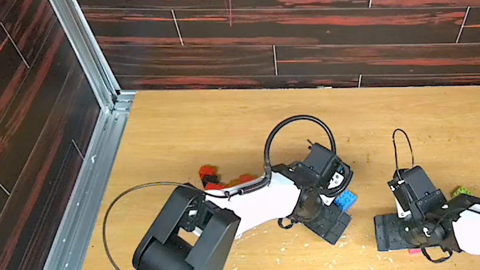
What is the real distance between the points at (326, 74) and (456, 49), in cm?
33.2
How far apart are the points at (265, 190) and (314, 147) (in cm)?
18.7
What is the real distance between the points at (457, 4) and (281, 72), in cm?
46.4
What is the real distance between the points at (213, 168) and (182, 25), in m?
0.344
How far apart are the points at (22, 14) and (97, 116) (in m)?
0.385
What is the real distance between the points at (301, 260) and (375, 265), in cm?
15.1
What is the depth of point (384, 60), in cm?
118.9
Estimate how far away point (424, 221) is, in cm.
69.9
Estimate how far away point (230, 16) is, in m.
1.054
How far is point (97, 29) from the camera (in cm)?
108.6
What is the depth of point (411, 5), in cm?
103.5
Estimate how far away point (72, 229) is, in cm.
101.3
